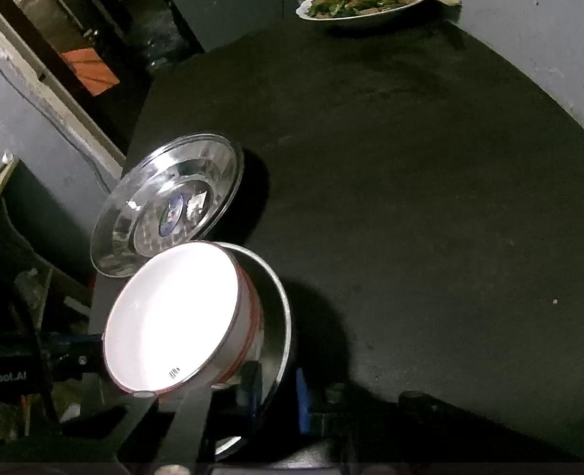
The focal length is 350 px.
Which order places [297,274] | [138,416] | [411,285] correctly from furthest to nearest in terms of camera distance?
[297,274], [411,285], [138,416]

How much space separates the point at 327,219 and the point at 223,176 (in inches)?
3.71

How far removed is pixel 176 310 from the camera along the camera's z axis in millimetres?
159

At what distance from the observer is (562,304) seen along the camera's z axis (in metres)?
0.17

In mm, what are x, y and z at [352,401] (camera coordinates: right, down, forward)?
(16, 42, 86)

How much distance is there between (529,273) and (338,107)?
0.24m

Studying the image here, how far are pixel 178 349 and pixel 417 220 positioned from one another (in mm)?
177

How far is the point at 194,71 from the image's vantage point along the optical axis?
0.56 m

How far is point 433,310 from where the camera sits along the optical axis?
200 mm

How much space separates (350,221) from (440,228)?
65mm

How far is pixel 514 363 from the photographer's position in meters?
0.16

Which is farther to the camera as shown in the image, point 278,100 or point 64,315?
point 64,315

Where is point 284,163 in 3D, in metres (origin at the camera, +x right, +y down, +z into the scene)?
(-0.007, -0.066, 0.321)

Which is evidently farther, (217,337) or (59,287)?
(59,287)

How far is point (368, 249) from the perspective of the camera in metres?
0.24

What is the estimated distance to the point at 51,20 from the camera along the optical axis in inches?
44.96

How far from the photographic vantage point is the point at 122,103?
5.117 ft

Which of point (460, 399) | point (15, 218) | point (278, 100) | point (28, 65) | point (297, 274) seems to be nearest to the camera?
point (460, 399)

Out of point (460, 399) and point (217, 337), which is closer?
point (217, 337)

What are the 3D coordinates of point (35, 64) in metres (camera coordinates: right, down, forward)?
(-0.667, -0.495, 0.700)

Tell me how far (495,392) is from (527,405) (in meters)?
0.02

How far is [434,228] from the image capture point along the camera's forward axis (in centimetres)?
23.1

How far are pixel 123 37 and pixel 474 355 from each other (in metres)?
1.89
